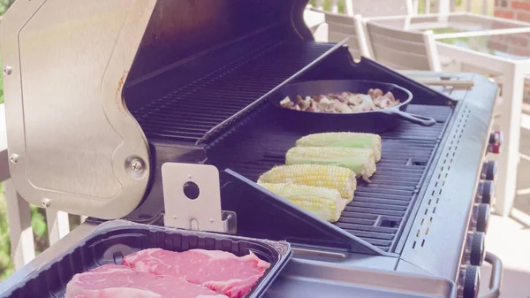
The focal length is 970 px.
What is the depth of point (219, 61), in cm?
200.8
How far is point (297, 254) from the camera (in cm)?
153.9
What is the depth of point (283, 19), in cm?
235.9
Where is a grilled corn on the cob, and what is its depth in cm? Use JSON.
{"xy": [314, 177], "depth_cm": 179.6}
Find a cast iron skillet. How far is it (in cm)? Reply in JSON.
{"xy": [345, 120], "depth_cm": 205.1}
